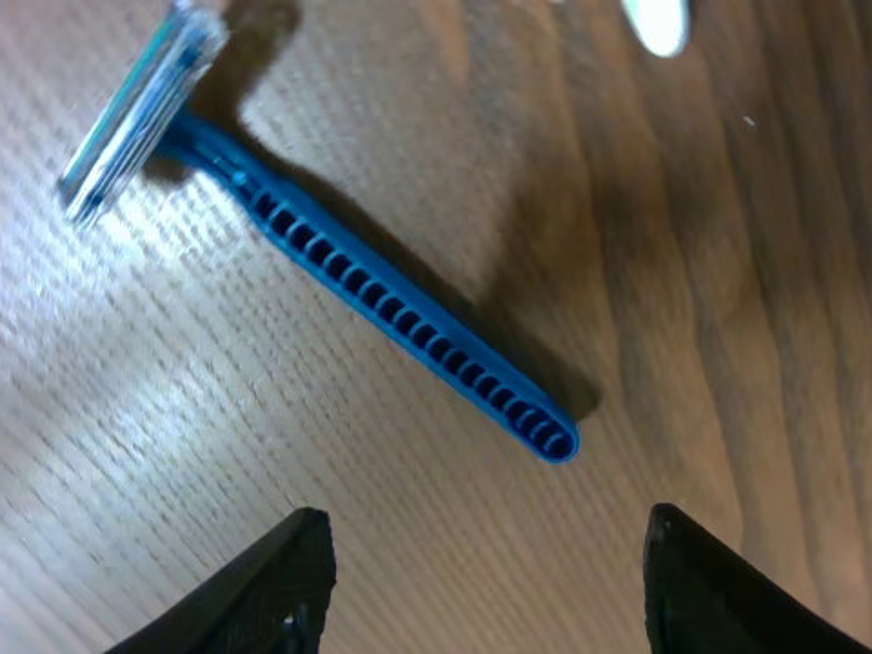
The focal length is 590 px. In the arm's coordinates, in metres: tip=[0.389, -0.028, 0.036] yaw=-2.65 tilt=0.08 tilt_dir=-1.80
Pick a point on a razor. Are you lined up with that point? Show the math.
Razor: at (148, 126)
Where the gripper would land: (459, 392)
Gap right in the image ≈ -0.052 m
Gap up in the image ≈ 0.060 m
Image right, in the arm's axes = (cos(yaw), sin(yaw)) = (cos(-2.65), sin(-2.65)) = (-0.882, -0.472)
Image up, in the arm's axes = (-sin(yaw), cos(yaw)) = (0.472, -0.882)
Move = gap right · image right + gap up · image up = -0.052 · (-0.882, -0.472) + 0.060 · (0.472, -0.882) = (0.074, -0.028) m
New position = tip + move = (0.389, -0.028) + (0.074, -0.028) = (0.463, -0.056) m
Distance to move = √(0.074² + (-0.028)²) = 0.079 m
Lined up (within 0.02 m)? 0.079 ≥ 0.02, so no
